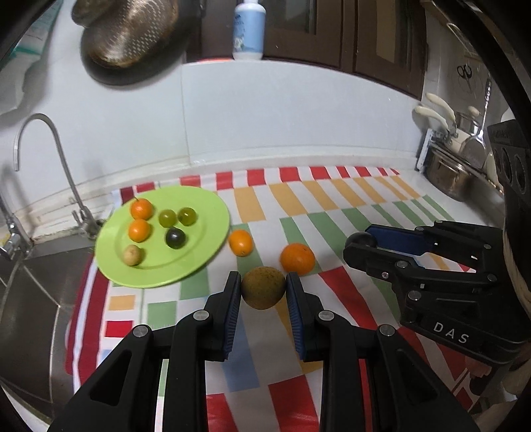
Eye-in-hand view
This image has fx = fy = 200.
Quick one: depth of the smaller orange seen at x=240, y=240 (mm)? Somewhere near 249 millimeters.
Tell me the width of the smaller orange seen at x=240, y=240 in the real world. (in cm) Probably around 2.9 centimeters.
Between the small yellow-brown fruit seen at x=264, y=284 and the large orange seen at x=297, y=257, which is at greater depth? The large orange is the more distant one.
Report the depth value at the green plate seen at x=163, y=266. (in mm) I'd say 232 millimeters.
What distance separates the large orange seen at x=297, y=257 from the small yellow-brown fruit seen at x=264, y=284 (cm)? Somewhere around 11.8 centimeters.
